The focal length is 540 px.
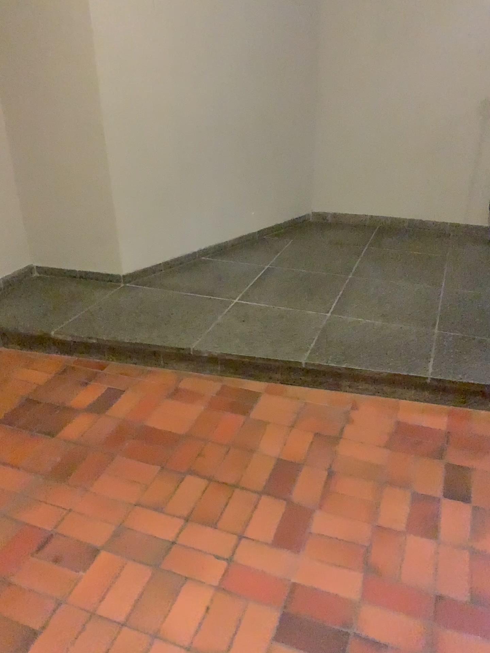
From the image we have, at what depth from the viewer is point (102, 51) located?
9.22 ft

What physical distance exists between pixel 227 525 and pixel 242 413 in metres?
0.64

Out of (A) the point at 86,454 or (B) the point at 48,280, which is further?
(B) the point at 48,280

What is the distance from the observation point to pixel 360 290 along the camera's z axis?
324 centimetres

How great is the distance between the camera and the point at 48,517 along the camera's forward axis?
1.88 meters

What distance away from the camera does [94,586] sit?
164 cm

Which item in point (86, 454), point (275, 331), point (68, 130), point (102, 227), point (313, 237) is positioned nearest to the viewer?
point (86, 454)

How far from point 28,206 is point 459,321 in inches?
101

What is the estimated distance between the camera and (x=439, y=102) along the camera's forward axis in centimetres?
384

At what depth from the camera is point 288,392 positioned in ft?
8.34

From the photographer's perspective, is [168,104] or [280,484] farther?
[168,104]

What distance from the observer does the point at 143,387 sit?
8.53 feet

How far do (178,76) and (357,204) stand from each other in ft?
6.03

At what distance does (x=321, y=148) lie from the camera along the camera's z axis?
427 centimetres

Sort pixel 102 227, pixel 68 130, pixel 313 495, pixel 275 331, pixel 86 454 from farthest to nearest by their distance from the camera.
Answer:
pixel 102 227, pixel 68 130, pixel 275 331, pixel 86 454, pixel 313 495

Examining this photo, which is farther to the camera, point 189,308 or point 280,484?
point 189,308

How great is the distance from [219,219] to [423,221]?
1661mm

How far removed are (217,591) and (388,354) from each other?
4.53ft

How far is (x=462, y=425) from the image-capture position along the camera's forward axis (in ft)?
7.55

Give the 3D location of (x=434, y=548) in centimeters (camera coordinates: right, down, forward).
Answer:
(61, 74, 175)

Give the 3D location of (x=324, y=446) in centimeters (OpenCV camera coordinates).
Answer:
(33, 52, 221)

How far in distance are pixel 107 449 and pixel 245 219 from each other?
2.26 m

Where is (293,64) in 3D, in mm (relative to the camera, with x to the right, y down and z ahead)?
(352, -1818, 3854)
